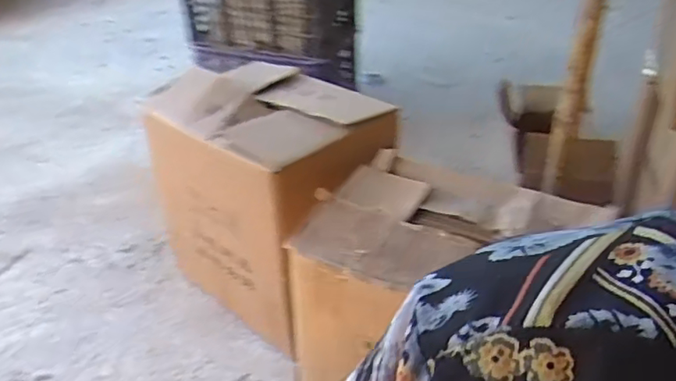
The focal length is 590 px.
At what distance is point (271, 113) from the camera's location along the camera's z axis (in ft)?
3.474

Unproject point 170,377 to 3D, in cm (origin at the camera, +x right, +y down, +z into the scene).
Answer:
(-31.7, 35.4, 112.0)

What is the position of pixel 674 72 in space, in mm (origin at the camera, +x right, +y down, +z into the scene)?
(633, -222, 1116)

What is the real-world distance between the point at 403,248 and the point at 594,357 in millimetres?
669

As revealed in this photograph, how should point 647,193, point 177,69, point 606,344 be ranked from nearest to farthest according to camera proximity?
point 606,344
point 647,193
point 177,69

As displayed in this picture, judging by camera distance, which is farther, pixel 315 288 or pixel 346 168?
pixel 346 168

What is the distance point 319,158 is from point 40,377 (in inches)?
27.45

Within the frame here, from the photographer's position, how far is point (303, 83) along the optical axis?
118.9 cm

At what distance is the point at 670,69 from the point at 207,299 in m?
1.033

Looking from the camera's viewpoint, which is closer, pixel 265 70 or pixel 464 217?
pixel 464 217

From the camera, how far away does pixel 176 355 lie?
1.160 m

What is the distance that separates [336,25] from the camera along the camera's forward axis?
183.4 cm

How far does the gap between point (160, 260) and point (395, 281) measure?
806mm

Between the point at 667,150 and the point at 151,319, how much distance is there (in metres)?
1.072

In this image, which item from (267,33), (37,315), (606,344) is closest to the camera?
(606,344)

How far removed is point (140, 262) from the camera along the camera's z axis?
55.46 inches

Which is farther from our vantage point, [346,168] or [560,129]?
[560,129]

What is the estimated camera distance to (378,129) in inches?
40.44

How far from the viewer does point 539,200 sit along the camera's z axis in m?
0.899

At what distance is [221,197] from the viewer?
107.3 centimetres

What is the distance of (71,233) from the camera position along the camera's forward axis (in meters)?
1.497

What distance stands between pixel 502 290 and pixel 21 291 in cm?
141.0

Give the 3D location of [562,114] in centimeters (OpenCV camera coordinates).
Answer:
(46.6, -15.8, 123.1)
